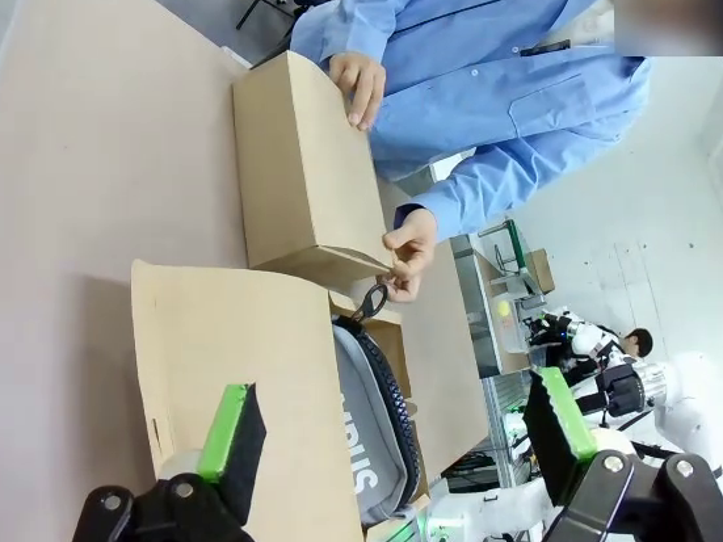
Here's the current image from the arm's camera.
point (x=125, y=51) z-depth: 385 mm
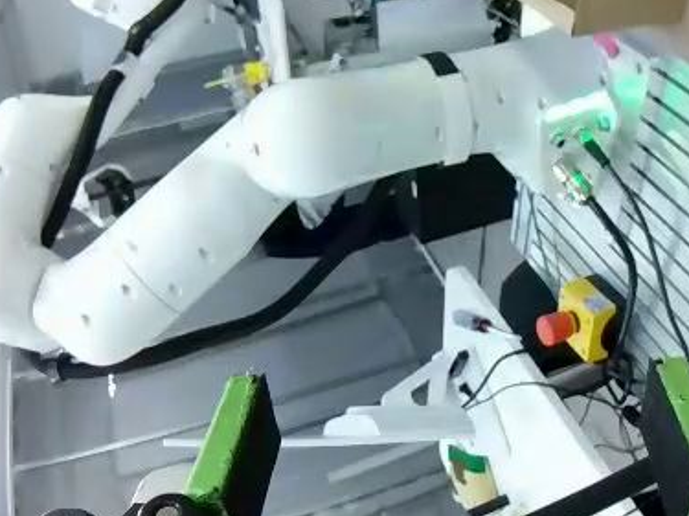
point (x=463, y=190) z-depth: 645 mm
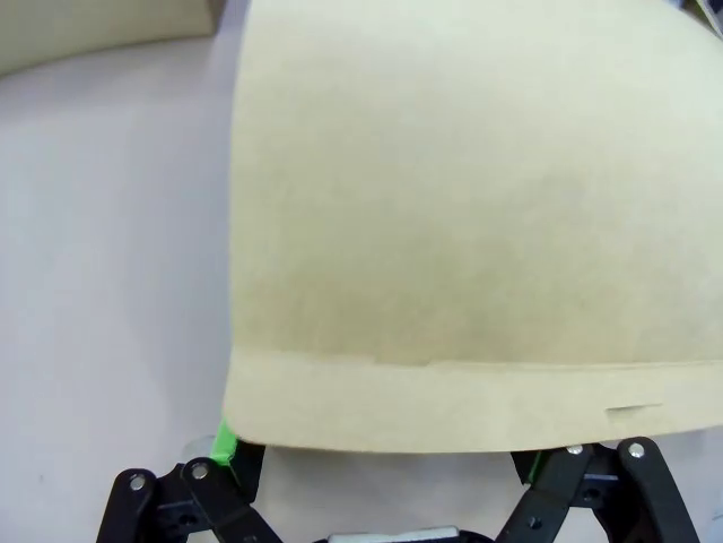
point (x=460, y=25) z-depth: 94 mm
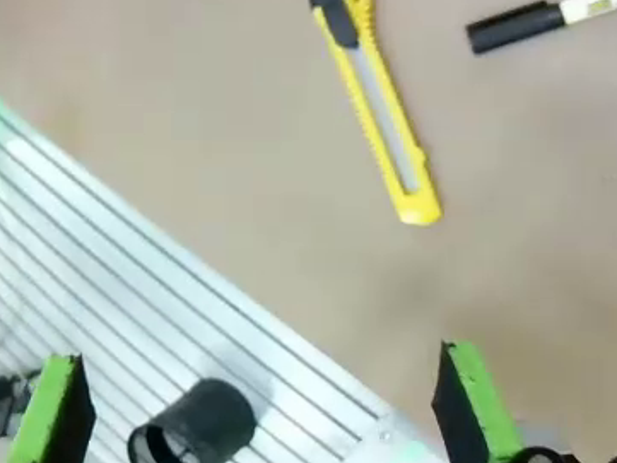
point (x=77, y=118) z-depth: 407 mm
